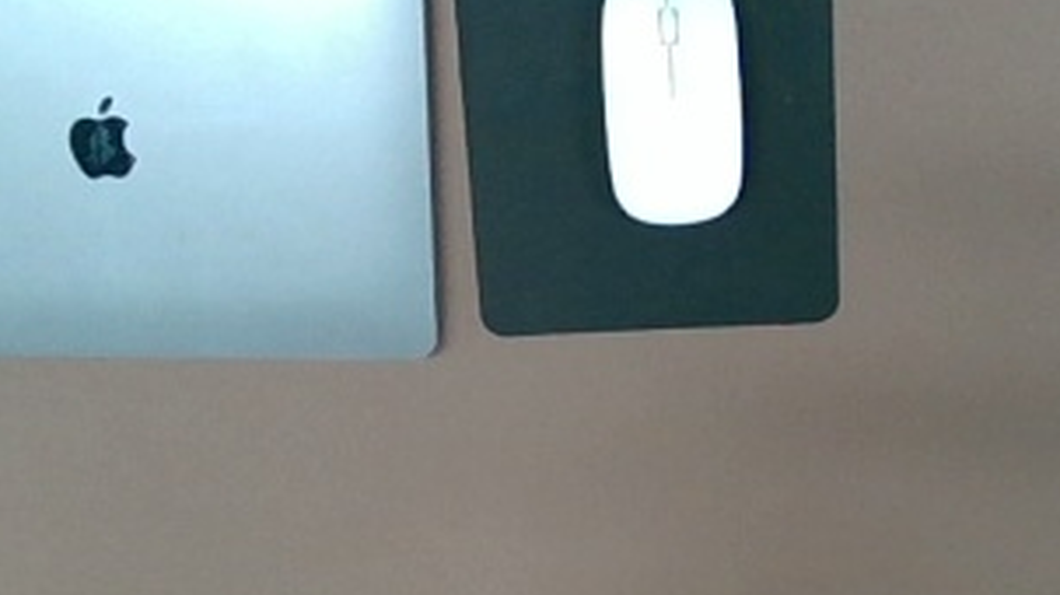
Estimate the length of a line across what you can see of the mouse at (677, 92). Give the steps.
Real span ≈ 6.0 cm
Opposite edges: (604, 96), (744, 89)
Span in pixels = √((744 − 604)² + (96 − 89)²) = 140 px
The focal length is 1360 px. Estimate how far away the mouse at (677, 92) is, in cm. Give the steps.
Depth = focal length × real span / span in pixels = 1360 × 6.0 / 140 = 58.3 cm
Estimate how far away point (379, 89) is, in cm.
60.0
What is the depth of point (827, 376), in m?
0.626
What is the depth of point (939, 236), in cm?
60.7
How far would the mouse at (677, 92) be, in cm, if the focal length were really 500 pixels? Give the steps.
Depth = focal length × real span / span in pixels = 500 × 6.0 / 140 = 21.4 cm
